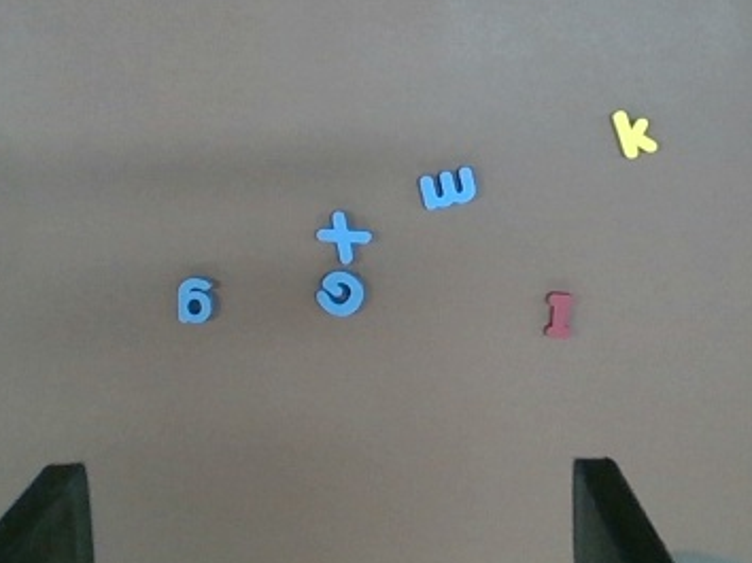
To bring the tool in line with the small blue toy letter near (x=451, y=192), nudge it right.
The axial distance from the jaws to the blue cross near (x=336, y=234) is 41.1 centimetres.
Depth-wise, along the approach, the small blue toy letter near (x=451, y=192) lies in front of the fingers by 40.7 centimetres.
